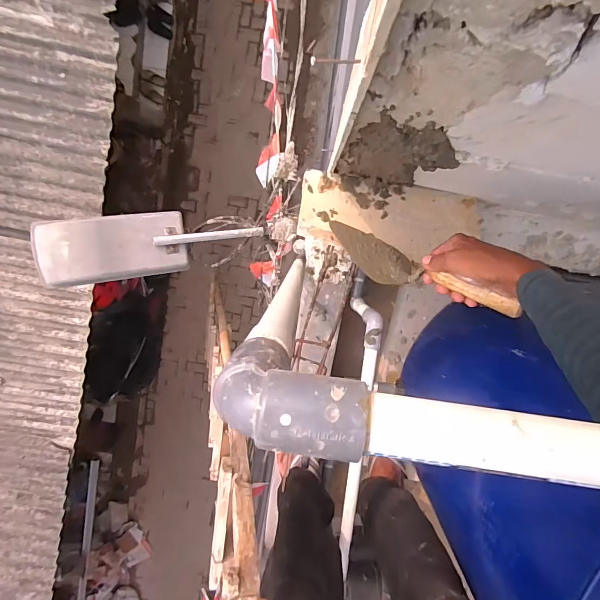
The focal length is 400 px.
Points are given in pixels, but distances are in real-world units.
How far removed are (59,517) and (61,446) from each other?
0.329m

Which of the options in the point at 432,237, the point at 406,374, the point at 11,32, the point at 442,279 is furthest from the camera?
the point at 11,32

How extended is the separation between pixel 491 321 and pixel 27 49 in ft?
6.189

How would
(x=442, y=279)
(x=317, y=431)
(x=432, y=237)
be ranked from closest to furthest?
(x=317, y=431), (x=442, y=279), (x=432, y=237)

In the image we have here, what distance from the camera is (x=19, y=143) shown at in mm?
1584

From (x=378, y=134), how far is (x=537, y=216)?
53.3cm

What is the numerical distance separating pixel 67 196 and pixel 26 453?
1.183 m

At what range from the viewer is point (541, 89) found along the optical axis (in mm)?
272

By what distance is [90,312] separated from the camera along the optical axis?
69.28 inches

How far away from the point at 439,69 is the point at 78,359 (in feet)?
6.278

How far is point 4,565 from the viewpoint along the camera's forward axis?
1.872 m

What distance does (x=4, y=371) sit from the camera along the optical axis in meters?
1.776

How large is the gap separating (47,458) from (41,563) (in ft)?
1.642

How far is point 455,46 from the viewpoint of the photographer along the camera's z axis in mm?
255

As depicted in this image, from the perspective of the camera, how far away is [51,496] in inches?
71.66

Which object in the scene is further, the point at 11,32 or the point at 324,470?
the point at 11,32

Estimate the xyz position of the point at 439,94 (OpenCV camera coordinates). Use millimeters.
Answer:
(116, -170, 330)

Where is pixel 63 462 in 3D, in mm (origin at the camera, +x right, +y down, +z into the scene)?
(-1094, 751, 1843)

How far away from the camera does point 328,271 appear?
900 millimetres

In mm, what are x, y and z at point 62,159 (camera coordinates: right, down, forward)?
(-958, -564, 1604)

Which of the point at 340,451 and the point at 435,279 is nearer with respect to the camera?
the point at 340,451

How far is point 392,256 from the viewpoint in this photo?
0.634 metres

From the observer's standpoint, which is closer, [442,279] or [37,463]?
[442,279]
